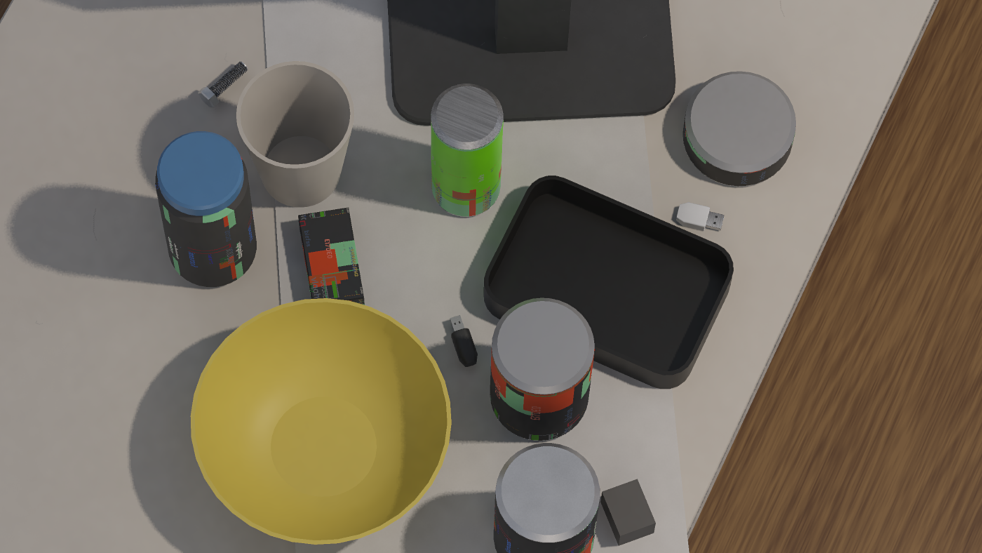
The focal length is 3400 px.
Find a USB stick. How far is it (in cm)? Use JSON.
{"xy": [698, 217], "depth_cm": 259.0}
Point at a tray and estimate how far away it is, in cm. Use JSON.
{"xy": [613, 277], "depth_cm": 257.5}
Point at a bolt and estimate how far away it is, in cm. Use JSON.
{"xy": [222, 85], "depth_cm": 262.4}
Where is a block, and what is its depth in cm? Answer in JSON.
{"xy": [628, 512], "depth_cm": 248.3}
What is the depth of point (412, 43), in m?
2.64
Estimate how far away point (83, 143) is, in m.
2.62
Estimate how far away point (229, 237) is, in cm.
249.0
